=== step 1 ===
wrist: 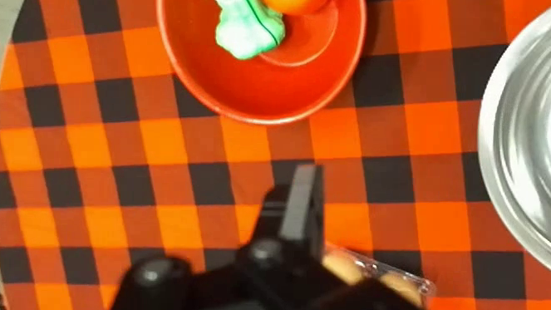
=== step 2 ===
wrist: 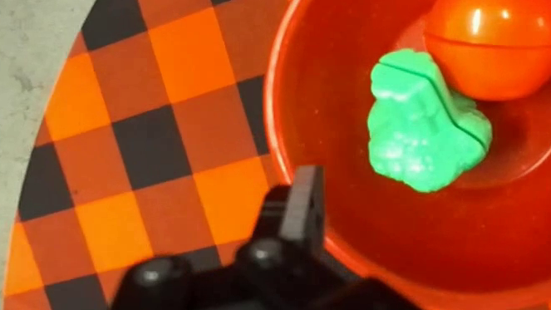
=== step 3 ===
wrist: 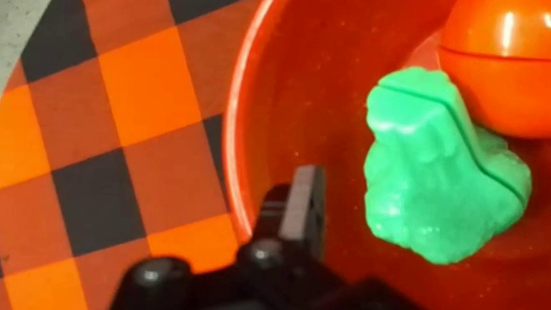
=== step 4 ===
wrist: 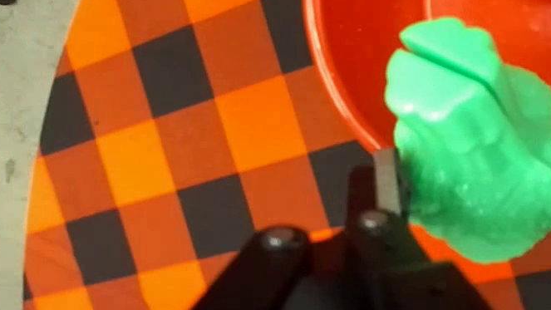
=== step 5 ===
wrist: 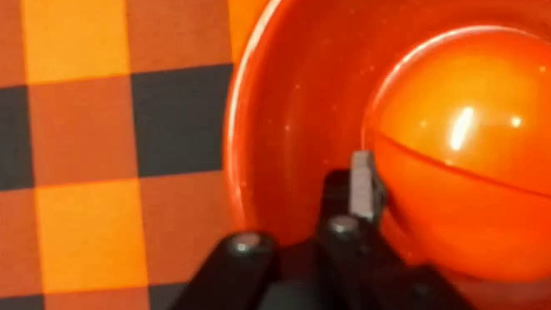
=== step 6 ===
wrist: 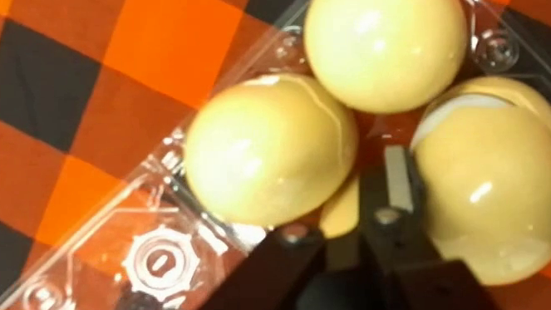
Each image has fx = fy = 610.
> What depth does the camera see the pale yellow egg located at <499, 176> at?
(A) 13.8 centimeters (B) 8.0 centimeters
A
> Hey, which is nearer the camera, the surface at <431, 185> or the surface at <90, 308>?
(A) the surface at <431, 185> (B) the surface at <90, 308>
A
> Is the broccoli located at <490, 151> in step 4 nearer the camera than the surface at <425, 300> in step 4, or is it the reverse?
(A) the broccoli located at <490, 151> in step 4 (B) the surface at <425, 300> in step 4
B
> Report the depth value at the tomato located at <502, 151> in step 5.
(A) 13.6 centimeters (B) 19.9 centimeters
A
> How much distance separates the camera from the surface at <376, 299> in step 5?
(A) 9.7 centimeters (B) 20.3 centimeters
A
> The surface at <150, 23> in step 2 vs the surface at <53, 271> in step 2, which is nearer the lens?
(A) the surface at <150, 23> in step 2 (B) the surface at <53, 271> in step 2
A
